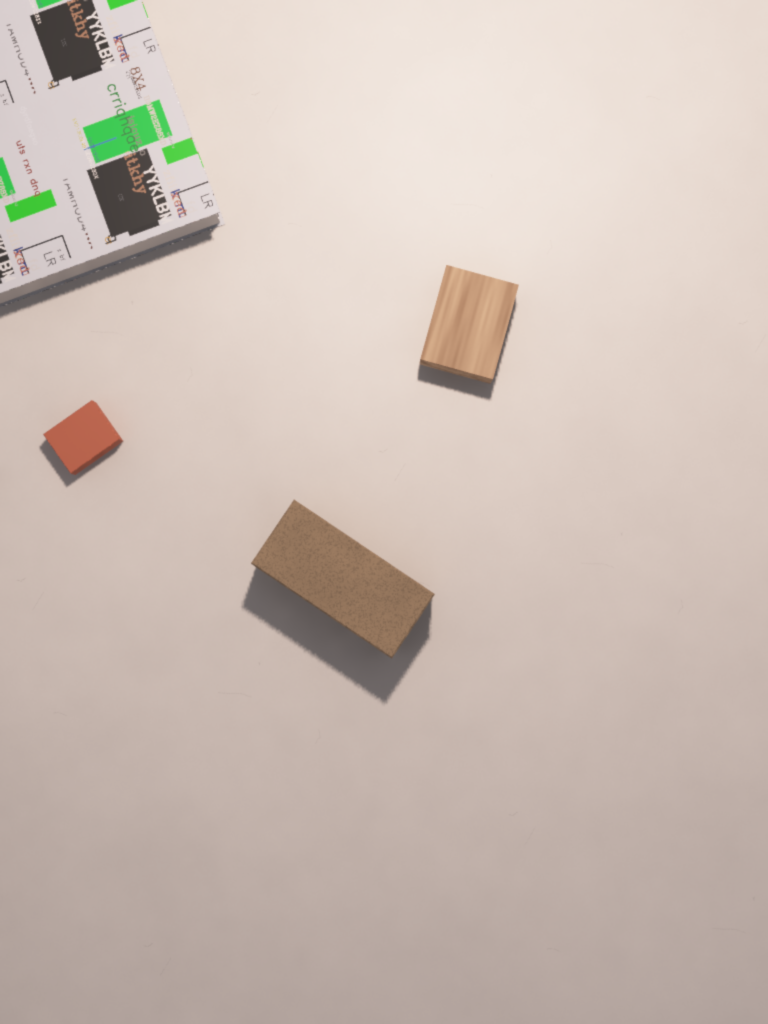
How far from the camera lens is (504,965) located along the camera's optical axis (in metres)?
0.76

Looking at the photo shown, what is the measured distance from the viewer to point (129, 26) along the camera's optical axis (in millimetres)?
747

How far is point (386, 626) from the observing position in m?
0.73

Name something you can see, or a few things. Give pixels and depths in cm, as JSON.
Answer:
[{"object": "block", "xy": [468, 324], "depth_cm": 74.9}]

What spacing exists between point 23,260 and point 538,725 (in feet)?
1.14

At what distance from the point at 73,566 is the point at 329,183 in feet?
0.78

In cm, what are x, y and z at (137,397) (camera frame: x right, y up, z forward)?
(-12.6, 5.9, 76.7)

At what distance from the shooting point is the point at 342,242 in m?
0.77

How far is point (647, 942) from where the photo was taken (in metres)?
0.76

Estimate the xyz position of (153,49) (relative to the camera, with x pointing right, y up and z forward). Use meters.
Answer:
(-0.115, 0.231, 0.746)

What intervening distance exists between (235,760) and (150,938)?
0.10m

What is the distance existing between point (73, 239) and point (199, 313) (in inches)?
2.86

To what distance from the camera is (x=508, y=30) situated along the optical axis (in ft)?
2.54

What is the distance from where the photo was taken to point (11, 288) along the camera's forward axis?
2.435ft

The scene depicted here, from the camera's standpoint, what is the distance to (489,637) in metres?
0.76
